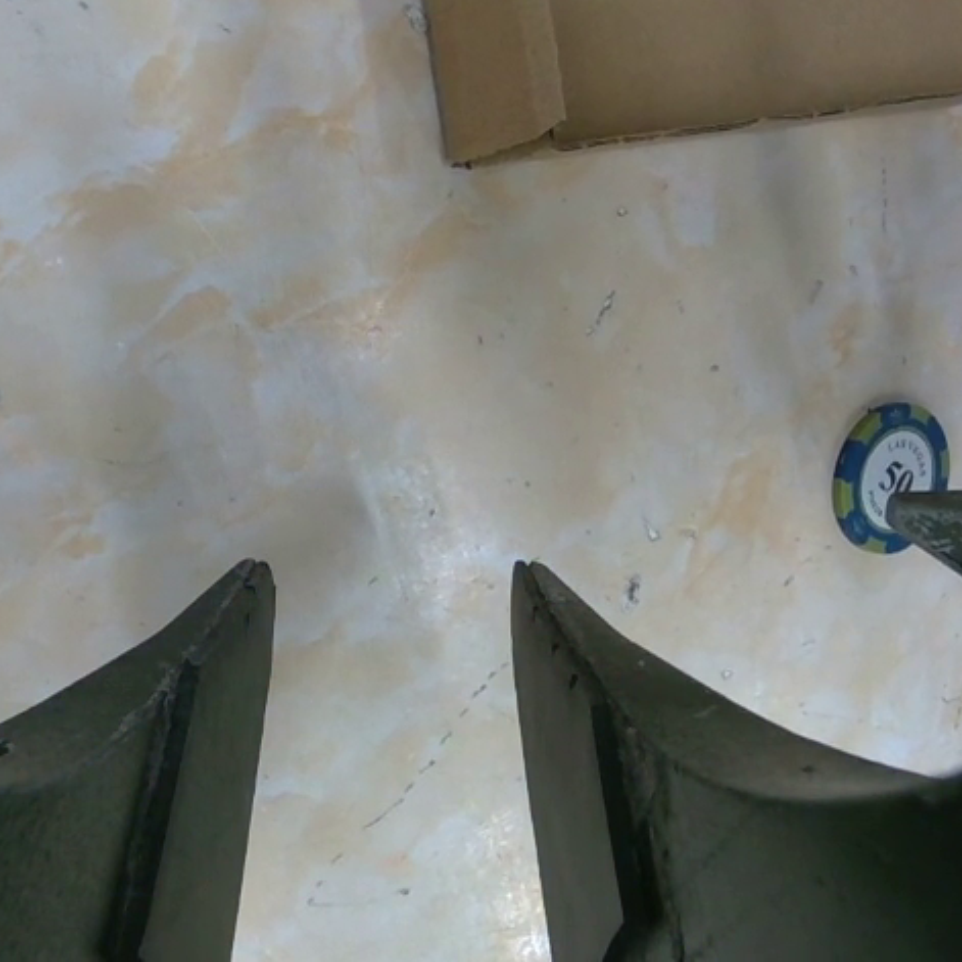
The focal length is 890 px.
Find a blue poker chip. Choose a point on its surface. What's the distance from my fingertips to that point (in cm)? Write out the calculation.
Where the fingertips would meet: at (390, 586), depth ≈ 14.9 cm
Blue poker chip: at (895, 460), depth ≈ 22.6 cm
Ahead = object depth − fingertip depth = 22.6 − 14.9 = 7.7 cm
Right of the fingertips ≈ 13.0 cm
Down from the fingertips ≈ -2.2 cm
Straight-line distance = √(ahead² + right² + down²) = √(7.7² + 13.0² + (-2.2)²) = 15.3 cm
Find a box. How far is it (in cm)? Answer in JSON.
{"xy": [746, 37], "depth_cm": 19.0}
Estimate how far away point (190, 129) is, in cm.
15.1
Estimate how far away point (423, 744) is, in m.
0.188
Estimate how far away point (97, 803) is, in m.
0.061
